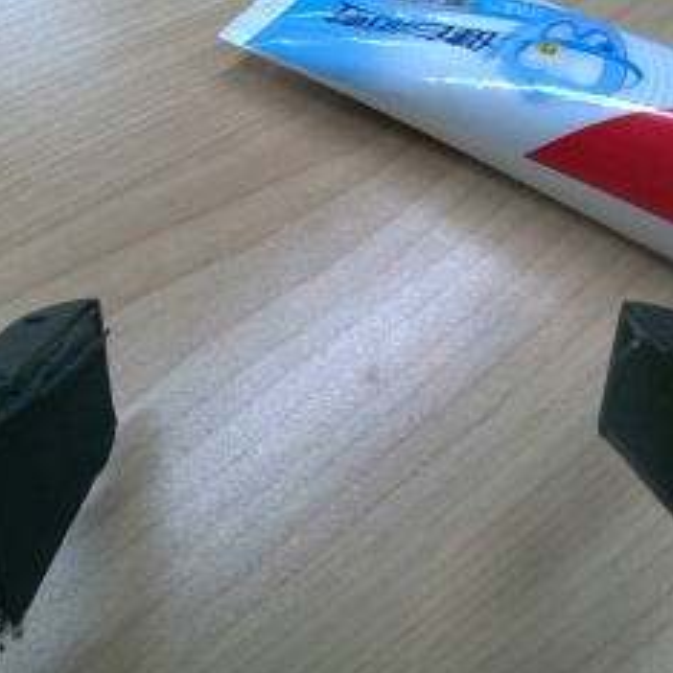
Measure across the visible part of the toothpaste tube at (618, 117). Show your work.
Physical size ≈ 3.7 cm
Edge pixels: (575, 205), (654, 45)
Apparent size = sqrt((654 - 575)^2 + (205 - 45)^2) = 178 px
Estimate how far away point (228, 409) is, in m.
0.120
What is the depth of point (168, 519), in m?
0.111
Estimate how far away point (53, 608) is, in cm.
10.3
